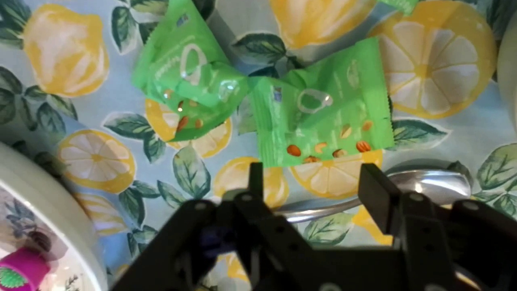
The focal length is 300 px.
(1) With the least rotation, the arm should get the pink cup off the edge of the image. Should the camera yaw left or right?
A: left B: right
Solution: B: right
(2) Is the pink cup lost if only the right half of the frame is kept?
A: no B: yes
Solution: B: yes
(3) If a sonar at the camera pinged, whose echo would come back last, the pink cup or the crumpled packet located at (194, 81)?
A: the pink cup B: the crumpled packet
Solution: A: the pink cup
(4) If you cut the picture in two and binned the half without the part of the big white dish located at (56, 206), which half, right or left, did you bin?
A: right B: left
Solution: A: right
